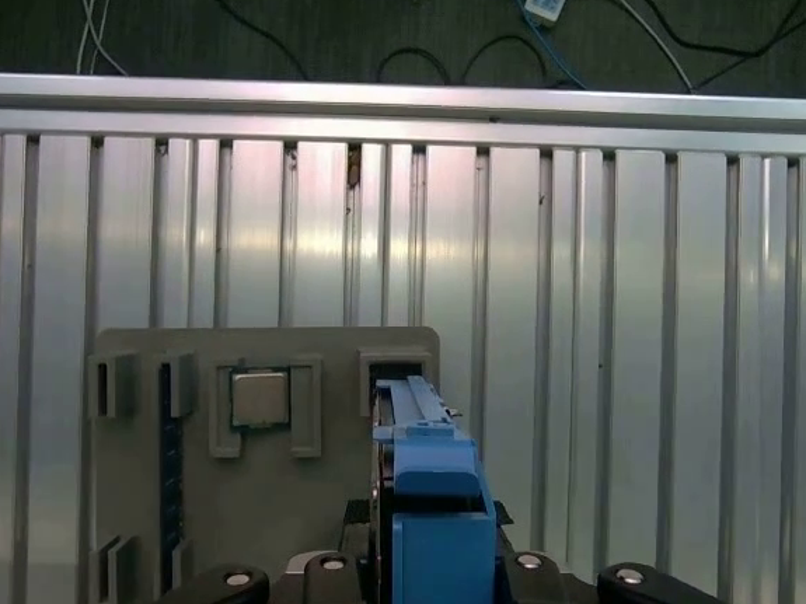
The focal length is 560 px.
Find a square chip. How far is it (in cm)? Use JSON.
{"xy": [260, 398], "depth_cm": 32.6}
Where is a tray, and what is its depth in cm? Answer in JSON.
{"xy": [292, 515], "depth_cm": 33.4}
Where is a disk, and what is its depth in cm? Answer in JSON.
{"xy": [431, 515], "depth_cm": 11.7}
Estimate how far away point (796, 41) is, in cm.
122.7
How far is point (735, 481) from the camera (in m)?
0.346
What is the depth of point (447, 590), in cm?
11.3
